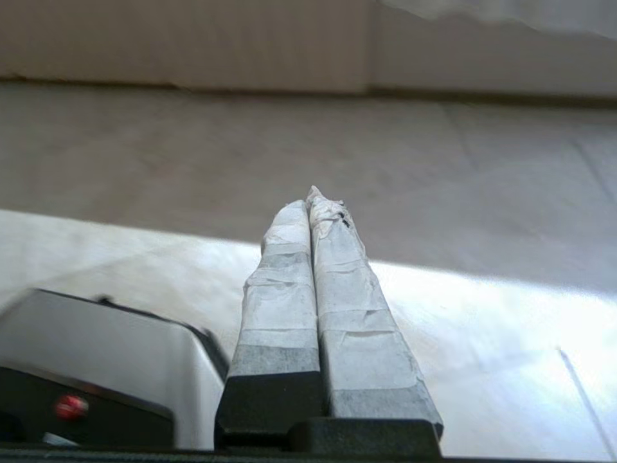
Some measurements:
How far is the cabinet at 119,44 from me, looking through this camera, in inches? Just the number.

32.3

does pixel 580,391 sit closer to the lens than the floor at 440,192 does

yes

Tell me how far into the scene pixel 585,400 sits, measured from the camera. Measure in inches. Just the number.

25.7

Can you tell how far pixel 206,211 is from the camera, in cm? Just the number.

83.5

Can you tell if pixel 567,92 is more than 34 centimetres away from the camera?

yes

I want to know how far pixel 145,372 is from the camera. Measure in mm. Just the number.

467

